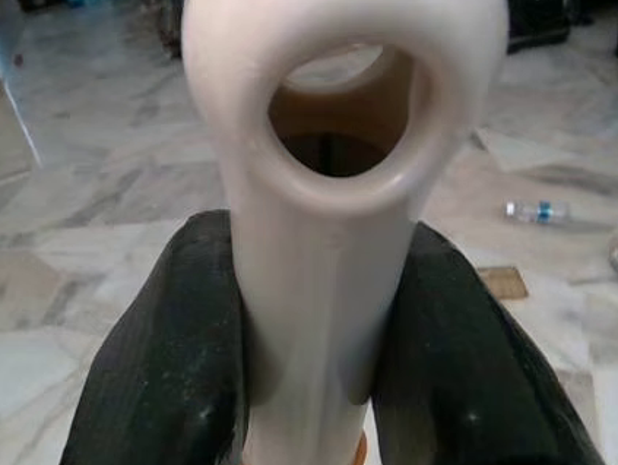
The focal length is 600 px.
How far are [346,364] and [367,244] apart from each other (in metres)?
0.022

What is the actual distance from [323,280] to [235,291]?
0.52 inches

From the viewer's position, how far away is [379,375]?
86mm

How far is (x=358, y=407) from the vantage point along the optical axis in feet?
0.300

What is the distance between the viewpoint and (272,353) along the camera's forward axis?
7.5 centimetres

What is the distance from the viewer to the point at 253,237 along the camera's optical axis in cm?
6.4

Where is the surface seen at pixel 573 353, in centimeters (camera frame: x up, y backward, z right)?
(-20.2, -106.1, 44.3)

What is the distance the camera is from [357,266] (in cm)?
6.5

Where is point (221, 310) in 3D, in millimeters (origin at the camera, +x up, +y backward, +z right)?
(-9, -70, -10)

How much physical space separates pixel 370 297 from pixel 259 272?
1.3 centimetres

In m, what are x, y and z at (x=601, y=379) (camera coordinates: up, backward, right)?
(-0.234, -1.018, 0.467)

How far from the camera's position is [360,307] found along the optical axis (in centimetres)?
7.0

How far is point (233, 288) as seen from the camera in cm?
7.3

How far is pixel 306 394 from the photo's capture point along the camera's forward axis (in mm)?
80

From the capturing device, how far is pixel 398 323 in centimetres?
8.0
